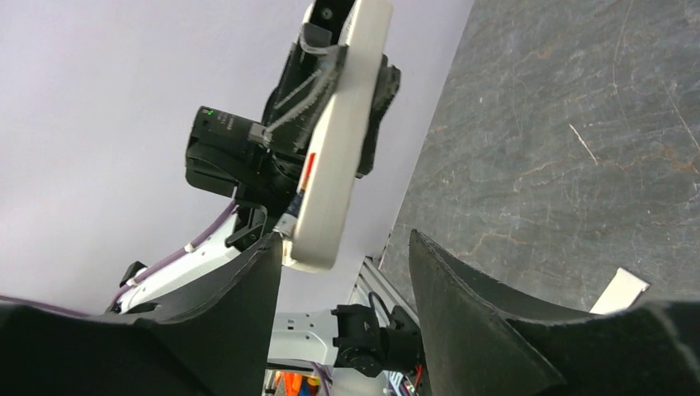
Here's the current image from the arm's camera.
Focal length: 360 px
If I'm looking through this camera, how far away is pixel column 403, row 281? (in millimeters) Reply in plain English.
Looking through the camera, pixel column 403, row 281 is about 672 millimeters away.

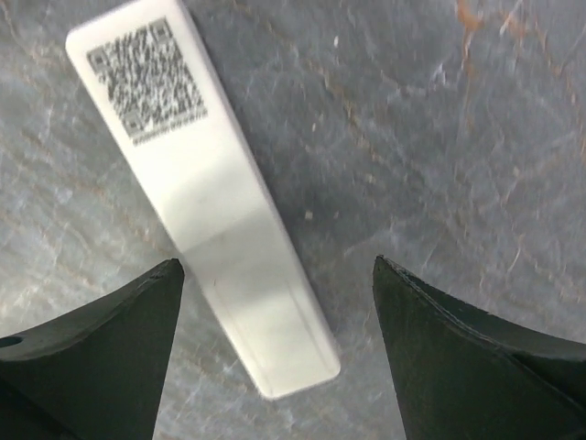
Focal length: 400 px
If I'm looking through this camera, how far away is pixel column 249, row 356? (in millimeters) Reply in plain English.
Looking through the camera, pixel column 249, row 356 is about 155 millimeters away.

